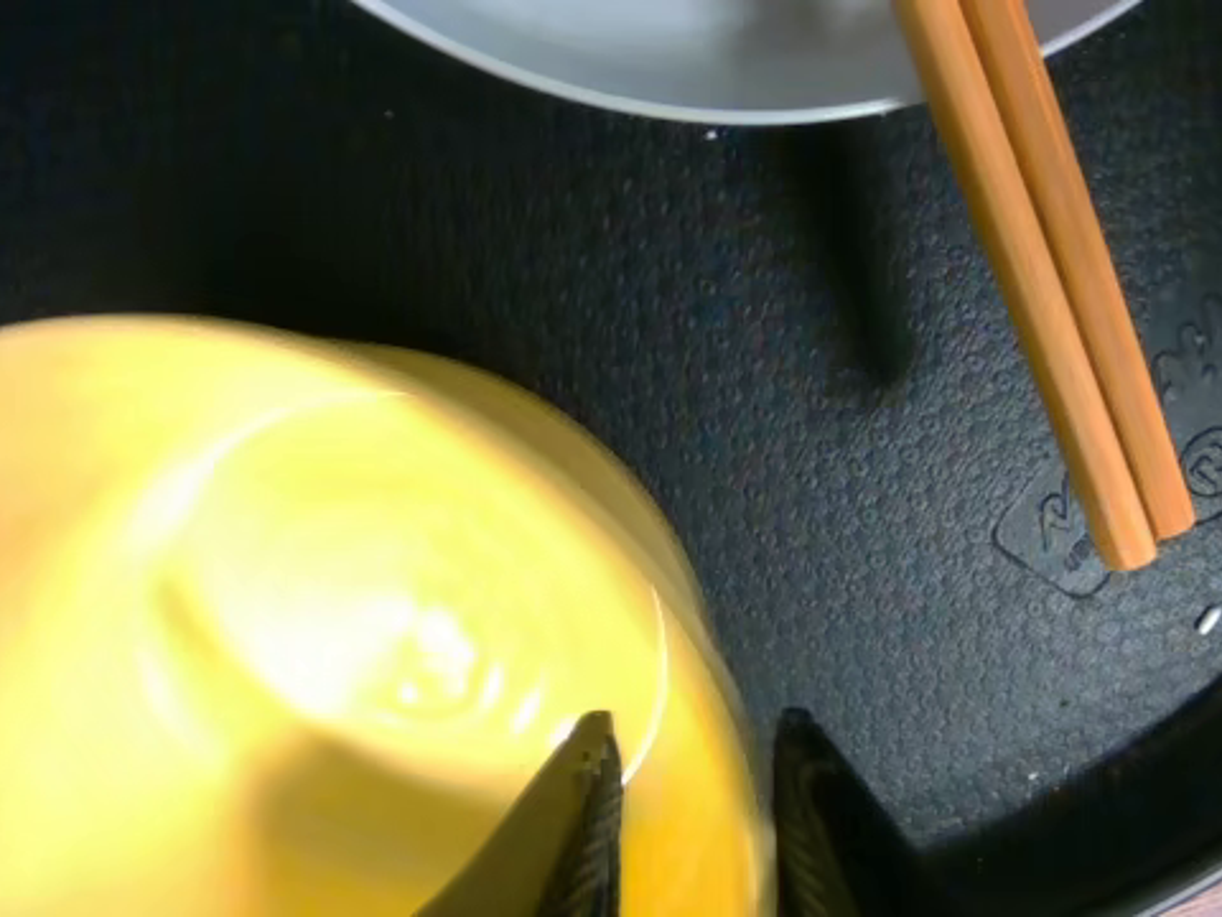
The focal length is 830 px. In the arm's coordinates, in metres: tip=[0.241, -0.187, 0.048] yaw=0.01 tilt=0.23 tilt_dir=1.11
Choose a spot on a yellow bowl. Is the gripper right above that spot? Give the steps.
Yellow bowl: at (268, 587)
Spot straight below the gripper: (672, 605)
Offset right in the picture ≈ -0.063 m
Offset up in the picture ≈ 0.005 m
Picture right, in the arm's axes = (cos(yaw), sin(yaw)) = (cos(0.01), sin(0.01)) = (1.000, 0.010)
Picture up, in the arm's axes = (-sin(yaw), cos(yaw)) = (-0.010, 1.000)
Move = offset right * picture right + offset up * picture up = -0.063 * (1.000, 0.010) + 0.005 * (-0.010, 1.000) = (-0.063, 0.004) m
Target = tip + move = (0.241, -0.187) + (-0.063, 0.004) = (0.178, -0.183) m
Length of the move = sqrt((-0.063)^2 + 0.004^2) = 0.063 m
Lined up (within 0.02 m)? 0.063 >= 0.02, so no
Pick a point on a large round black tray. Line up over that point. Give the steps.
Large round black tray: at (907, 561)
Spot straight below the gripper: (672, 605)
Offset right in the picture ≈ 0.044 m
Offset up in the picture ≈ 0.001 m
Picture right, in the arm's axes = (cos(yaw), sin(yaw)) = (cos(0.01), sin(0.01)) = (1.000, 0.010)
Picture up, in the arm's axes = (-sin(yaw), cos(yaw)) = (-0.010, 1.000)
Move = offset right * picture right + offset up * picture up = 0.044 * (1.000, 0.010) + 0.001 * (-0.010, 1.000) = (0.044, 0.001) m
Target = tip + move = (0.241, -0.187) + (0.044, 0.001) = (0.285, -0.186) m
Length of the move = sqrt(0.044^2 + 0.001^2) = 0.044 m
Lined up already (within 0.02 m)? 0.044 >= 0.02, so no
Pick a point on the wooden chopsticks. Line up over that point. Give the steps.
Wooden chopsticks: at (1045, 281)
Spot straight below the gripper: (672, 605)
Offset right in the picture ≈ 0.047 m
Offset up in the picture ≈ 0.053 m
Picture right, in the arm's axes = (cos(yaw), sin(yaw)) = (cos(0.01), sin(0.01)) = (1.000, 0.010)
Picture up, in the arm's axes = (-sin(yaw), cos(yaw)) = (-0.010, 1.000)
Move = offset right * picture right + offset up * picture up = 0.047 * (1.000, 0.010) + 0.053 * (-0.010, 1.000) = (0.046, 0.053) m
Target = tip + move = (0.241, -0.187) + (0.046, 0.053) = (0.287, -0.134) m
Length of the move = sqrt(0.046^2 + 0.053^2) = 0.070 m
Lined up already (within 0.02 m)? 0.070 >= 0.02, so no
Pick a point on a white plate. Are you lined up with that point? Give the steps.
White plate: at (731, 52)
Spot straight below the gripper: (672, 605)
Offset right in the picture ≈ 0.009 m
Offset up in the picture ≈ 0.085 m
Picture right, in the arm's axes = (cos(yaw), sin(yaw)) = (cos(0.01), sin(0.01)) = (1.000, 0.010)
Picture up, in the arm's axes = (-sin(yaw), cos(yaw)) = (-0.010, 1.000)
Move = offset right * picture right + offset up * picture up = 0.009 * (1.000, 0.010) + 0.085 * (-0.010, 1.000) = (0.008, 0.085) m
Target = tip + move = (0.241, -0.187) + (0.008, 0.085) = (0.249, -0.102) m
Length of the move = sqrt(0.008^2 + 0.085^2) = 0.085 m
Lined up (within 0.02 m)? 0.085 >= 0.02, so no
